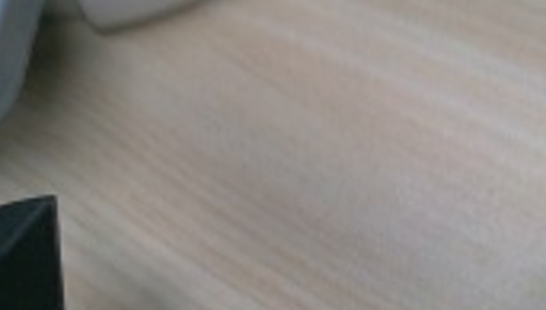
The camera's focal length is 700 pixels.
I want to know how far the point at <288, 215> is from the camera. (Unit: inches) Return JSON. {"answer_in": 4.5}
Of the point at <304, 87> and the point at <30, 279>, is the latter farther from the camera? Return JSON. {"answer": false}
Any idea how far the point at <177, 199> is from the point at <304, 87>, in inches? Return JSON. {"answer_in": 1.2}
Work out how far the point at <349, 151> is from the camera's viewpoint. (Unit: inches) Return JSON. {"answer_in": 4.7}
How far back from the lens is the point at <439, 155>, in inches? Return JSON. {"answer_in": 4.7}
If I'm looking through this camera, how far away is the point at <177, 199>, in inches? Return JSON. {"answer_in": 4.6}
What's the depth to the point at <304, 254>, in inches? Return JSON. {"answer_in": 4.4}
